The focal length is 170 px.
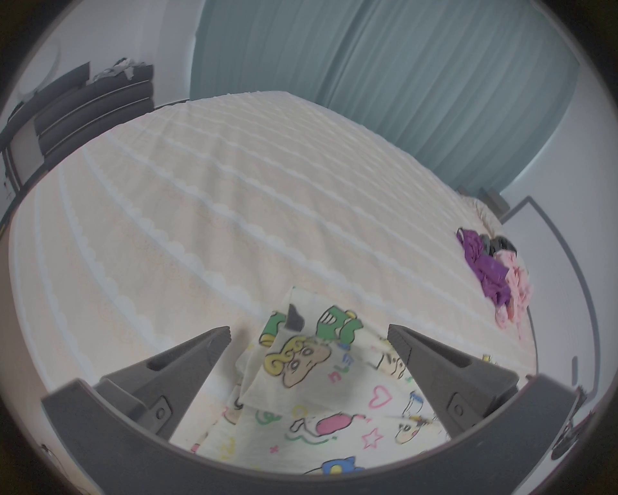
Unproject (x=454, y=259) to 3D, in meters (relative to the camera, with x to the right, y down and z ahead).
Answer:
(0.375, 0.032, 0.345)

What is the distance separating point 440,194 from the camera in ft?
2.092

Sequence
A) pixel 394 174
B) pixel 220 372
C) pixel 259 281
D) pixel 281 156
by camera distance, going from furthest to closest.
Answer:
pixel 394 174
pixel 281 156
pixel 259 281
pixel 220 372

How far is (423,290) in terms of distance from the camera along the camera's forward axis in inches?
9.48

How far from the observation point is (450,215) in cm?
53.1

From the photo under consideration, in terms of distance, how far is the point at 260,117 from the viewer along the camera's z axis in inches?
16.84

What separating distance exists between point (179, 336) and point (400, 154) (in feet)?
3.496

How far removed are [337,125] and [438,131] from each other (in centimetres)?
95.1

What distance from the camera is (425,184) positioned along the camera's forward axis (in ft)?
2.016

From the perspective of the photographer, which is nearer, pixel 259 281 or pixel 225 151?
pixel 259 281

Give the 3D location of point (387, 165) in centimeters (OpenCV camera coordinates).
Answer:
(28.7, -29.9, 53.8)

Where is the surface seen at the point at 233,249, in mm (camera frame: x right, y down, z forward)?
(-82, 2, 175)

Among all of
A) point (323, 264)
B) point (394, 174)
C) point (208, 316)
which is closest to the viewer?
point (208, 316)

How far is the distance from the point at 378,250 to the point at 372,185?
0.688 ft

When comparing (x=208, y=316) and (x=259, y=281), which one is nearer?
(x=208, y=316)

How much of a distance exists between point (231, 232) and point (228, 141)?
242mm

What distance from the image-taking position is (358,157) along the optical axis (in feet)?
1.529

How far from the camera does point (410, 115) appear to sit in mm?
906

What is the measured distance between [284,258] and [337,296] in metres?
0.074

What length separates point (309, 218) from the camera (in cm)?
24.2

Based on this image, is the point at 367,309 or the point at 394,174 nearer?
the point at 367,309

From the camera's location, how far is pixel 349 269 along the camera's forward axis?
0.697 ft

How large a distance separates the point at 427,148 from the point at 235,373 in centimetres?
160.8
